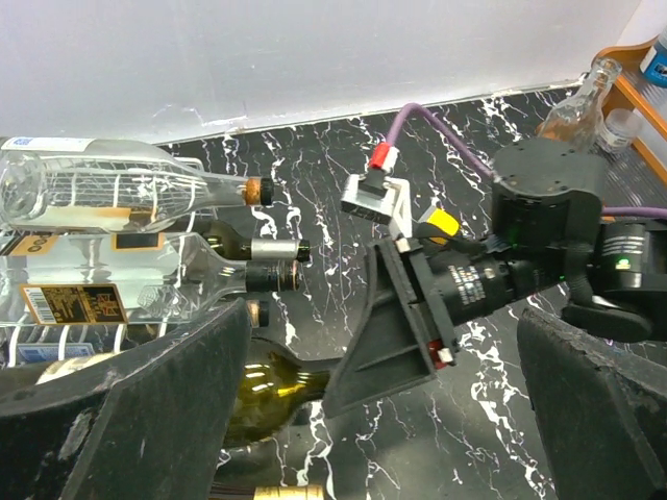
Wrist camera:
I want to know the distance between the gripper fingertips and the wine bottle at pixel (56,280).
(A) 1.605 m (B) 0.730 m (C) 3.529 m (D) 0.332 m
(D) 0.332 m
I want to know the distance between the gripper fingertips and the white label at pixel (63,145).
(A) 1.581 m (B) 0.409 m (C) 0.804 m
(B) 0.409 m
